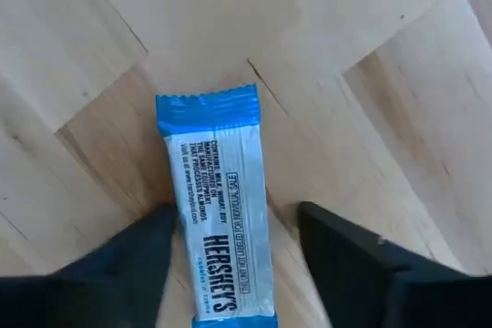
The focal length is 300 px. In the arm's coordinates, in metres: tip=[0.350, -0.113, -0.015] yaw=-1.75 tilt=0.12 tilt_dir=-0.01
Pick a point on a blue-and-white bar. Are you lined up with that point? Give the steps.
Blue-and-white bar: at (220, 232)
Where the gripper would land: (241, 215)
Offset right in the picture ≈ -0.008 m
Offset up in the picture ≈ 0.002 m
Picture right, in the arm's axes = (cos(yaw), sin(yaw)) = (cos(-1.75), sin(-1.75)) = (-0.178, -0.984)
Picture up, in the arm's axes = (-sin(yaw), cos(yaw)) = (0.984, -0.178)
Move = offset right * picture right + offset up * picture up = -0.008 * (-0.178, -0.984) + 0.002 * (0.984, -0.178) = (0.003, 0.008) m
Goal = tip + move = (0.350, -0.113) + (0.003, 0.008) = (0.353, -0.105) m
Length of the move = sqrt(0.003^2 + 0.008^2) = 0.009 m
Lined up (within 0.02 m)? 0.009 < 0.02, so yes
